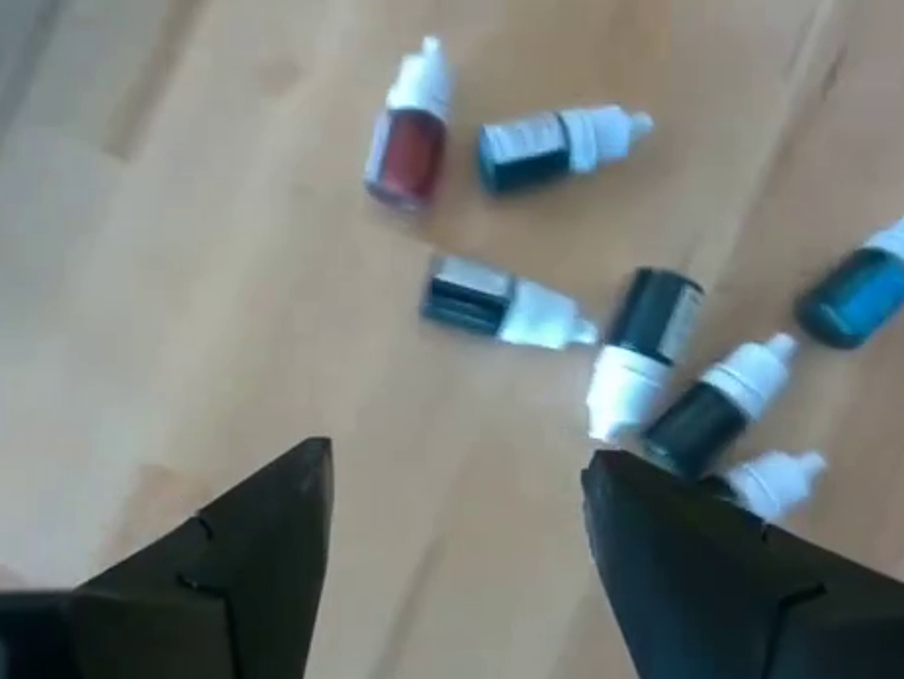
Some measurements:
(1) When the white cap at (750,374) and the red-labelled bottle at (411,126) are slid together sideways, which edge of the red-labelled bottle at (411,126) makes contact, right or left?
Solution: right
(2) After a quarter turn to the right, which edge would the white cap at (750,374) be closer to, the top or bottom?
Solution: bottom
(3) Treated as a south-up map, would the white cap at (750,374) lie to the north of the red-labelled bottle at (411,126)?
Solution: yes
